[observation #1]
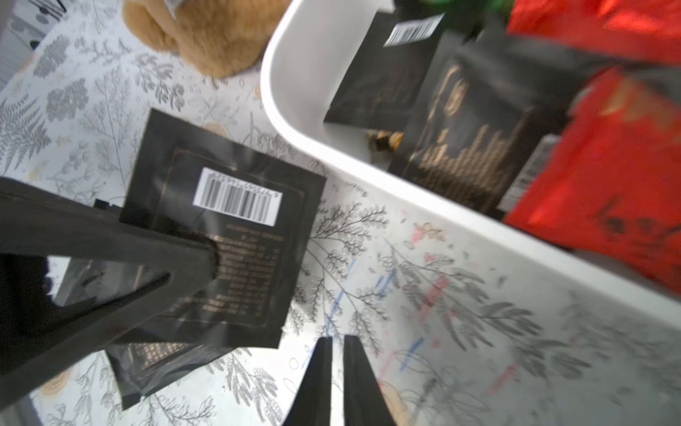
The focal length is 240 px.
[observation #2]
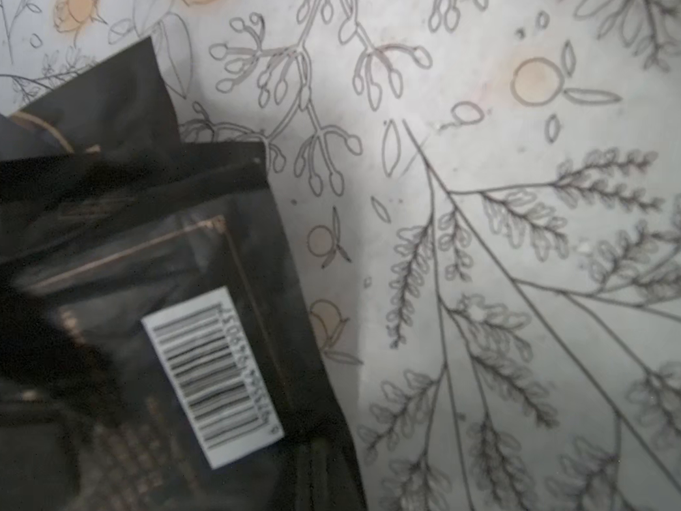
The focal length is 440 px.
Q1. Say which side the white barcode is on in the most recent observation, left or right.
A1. left

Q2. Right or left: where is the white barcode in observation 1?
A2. left

